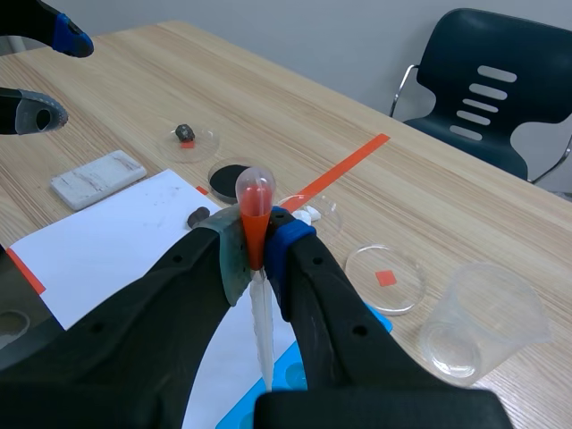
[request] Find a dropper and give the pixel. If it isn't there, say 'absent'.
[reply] [255, 201]
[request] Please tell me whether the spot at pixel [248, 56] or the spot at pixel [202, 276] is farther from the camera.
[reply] the spot at pixel [248, 56]
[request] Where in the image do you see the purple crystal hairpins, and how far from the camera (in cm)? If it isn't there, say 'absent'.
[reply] absent
